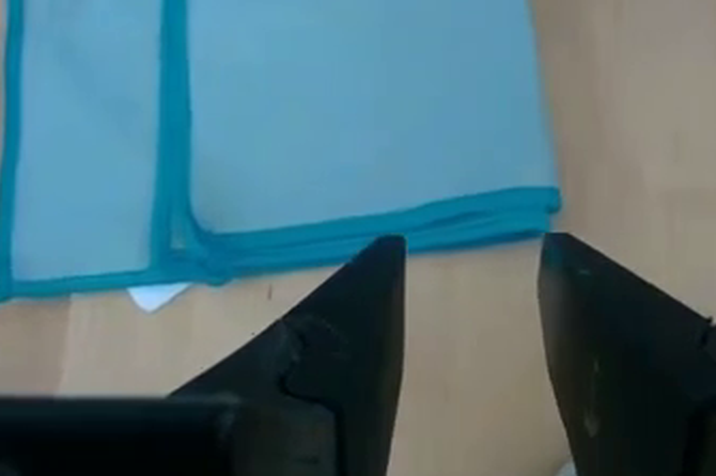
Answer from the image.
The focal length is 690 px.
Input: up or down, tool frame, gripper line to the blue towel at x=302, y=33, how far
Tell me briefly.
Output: Estimate: 0.004 meters up.
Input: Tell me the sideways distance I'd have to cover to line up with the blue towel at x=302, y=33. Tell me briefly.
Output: Around 0.055 meters left.
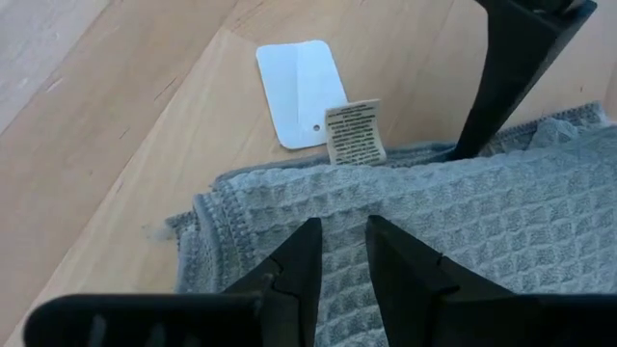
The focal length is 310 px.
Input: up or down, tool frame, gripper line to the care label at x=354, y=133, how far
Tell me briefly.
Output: Estimate: 0.026 meters up.
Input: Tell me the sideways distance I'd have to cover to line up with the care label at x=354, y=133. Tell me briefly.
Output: Around 0.009 meters right.
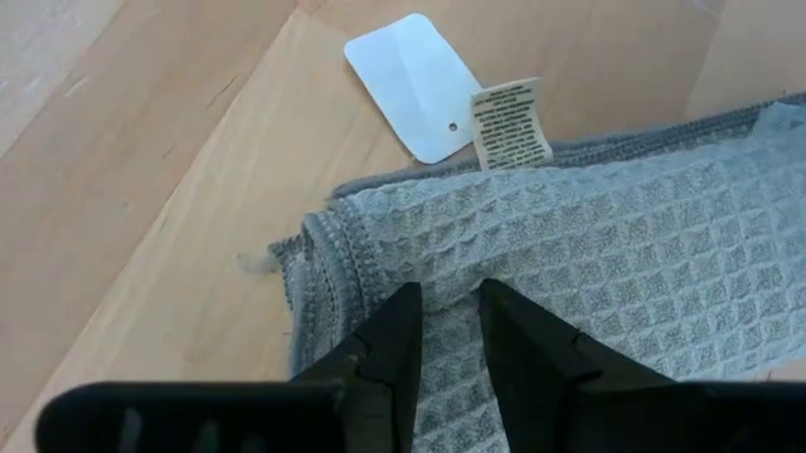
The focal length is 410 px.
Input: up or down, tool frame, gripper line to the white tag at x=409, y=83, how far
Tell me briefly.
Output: Estimate: 0.055 meters up.
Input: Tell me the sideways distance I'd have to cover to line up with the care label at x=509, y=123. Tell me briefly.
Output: Around 0.025 meters right.
